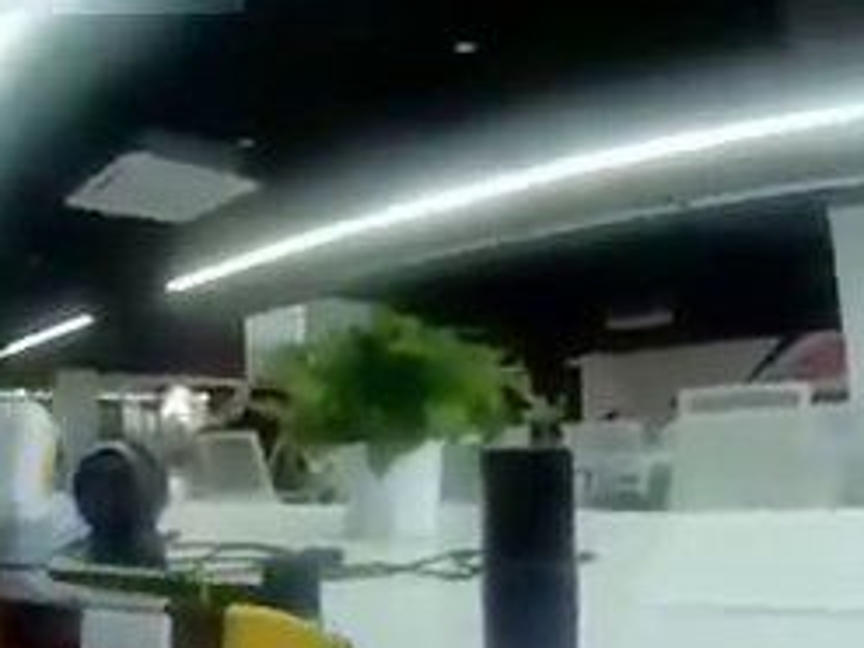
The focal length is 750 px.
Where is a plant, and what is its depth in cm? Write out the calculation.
Location: (383, 387)
Edges: (369, 316), (421, 442)
Size in pixels = sqrt((421 - 369)^2 + (442 - 316)^2) = 136 px
Actual size: about 17.8 cm
Depth = focal length * actual size / size in pixels = 750 * 17.8 / 136 = 98.2 cm
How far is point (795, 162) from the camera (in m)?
3.94
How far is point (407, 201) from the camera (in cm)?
429.2
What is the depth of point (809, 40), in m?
2.74
